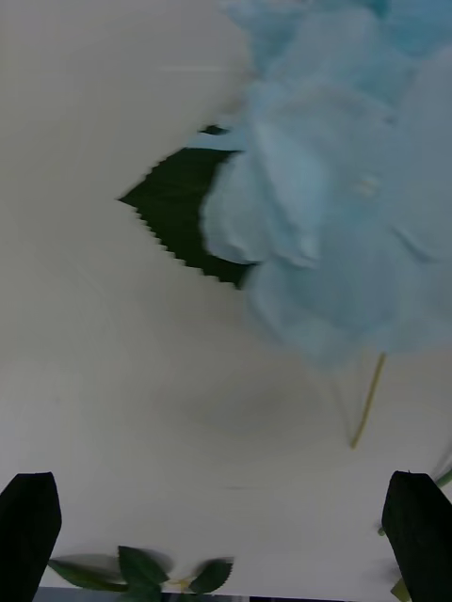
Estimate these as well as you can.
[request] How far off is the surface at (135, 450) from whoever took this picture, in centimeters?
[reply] 26.1 cm
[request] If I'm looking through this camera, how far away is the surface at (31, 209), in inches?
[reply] 7.3 in
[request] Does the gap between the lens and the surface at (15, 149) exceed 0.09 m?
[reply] yep
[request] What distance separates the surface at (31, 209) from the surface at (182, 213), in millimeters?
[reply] 75 mm
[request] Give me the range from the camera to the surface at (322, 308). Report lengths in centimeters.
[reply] 22.1 cm
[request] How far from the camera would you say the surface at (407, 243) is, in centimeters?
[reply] 20.6 cm
